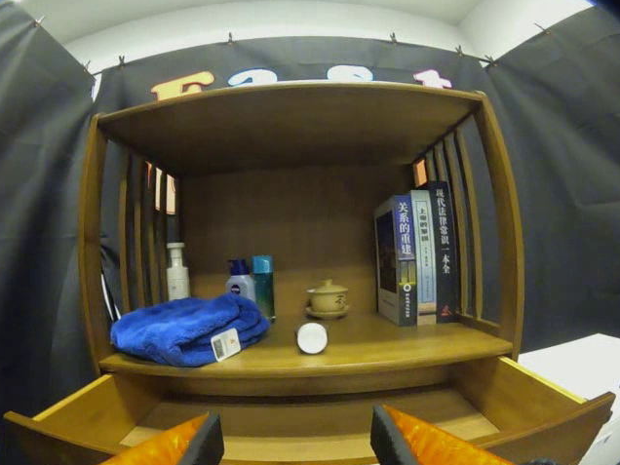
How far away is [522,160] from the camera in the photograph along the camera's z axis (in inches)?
49.58

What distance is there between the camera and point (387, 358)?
0.351 metres

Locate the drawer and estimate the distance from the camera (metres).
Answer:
(300, 434), 0.334 metres

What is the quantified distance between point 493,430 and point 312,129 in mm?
605

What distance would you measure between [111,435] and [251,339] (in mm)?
269

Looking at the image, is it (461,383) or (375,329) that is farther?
(375,329)

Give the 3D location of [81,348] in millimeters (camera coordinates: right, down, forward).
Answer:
(-877, 461, 909)

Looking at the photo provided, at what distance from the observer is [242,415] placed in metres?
0.386

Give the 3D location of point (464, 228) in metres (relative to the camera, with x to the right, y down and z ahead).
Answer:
(0.269, -0.018, 0.515)

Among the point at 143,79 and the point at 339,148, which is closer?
the point at 339,148

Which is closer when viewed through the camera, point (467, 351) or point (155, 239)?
point (467, 351)

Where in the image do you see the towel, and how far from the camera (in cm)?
(189, 328), 33.5 cm

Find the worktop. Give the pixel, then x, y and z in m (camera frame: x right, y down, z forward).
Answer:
(384, 341), at (0.111, 0.178, 0.430)

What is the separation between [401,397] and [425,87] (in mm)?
550

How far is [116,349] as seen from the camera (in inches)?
14.75

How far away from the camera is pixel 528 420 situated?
230 millimetres

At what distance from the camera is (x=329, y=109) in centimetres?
47.3

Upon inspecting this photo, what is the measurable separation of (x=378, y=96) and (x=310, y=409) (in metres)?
0.546

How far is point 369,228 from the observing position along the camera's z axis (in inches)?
29.62

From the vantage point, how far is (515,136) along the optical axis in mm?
1291
